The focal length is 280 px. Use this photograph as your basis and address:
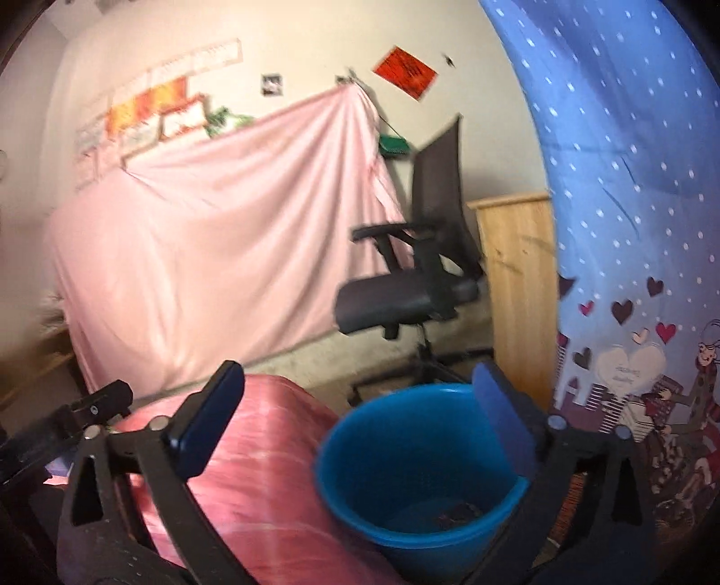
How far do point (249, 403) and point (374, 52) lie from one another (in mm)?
1746

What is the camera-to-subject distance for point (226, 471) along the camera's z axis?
22.1 centimetres

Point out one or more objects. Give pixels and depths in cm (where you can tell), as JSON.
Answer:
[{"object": "blue bucket", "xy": [396, 455], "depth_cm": 36.5}, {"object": "blue patterned curtain", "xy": [630, 270]}]

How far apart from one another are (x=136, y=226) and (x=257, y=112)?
2.628 feet

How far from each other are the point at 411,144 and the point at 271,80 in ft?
2.660

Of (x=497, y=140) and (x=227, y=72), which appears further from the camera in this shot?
(x=497, y=140)

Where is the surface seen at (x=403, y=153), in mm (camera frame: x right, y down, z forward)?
(234, -641, 1202)

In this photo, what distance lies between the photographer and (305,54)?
42.77 inches

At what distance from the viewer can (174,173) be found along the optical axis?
39.86 inches

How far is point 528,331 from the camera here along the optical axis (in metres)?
0.578

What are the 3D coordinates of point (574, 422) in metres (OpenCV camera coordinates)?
(0.281, 0.173, 0.236)

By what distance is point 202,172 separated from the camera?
1048mm

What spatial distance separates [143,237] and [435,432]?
4.474 ft

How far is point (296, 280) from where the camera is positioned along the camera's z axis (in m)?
1.190

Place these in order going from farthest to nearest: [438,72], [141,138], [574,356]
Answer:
1. [438,72]
2. [141,138]
3. [574,356]

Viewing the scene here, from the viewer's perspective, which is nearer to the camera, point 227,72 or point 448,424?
point 448,424

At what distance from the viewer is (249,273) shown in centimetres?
115.7

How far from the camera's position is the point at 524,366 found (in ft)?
2.009
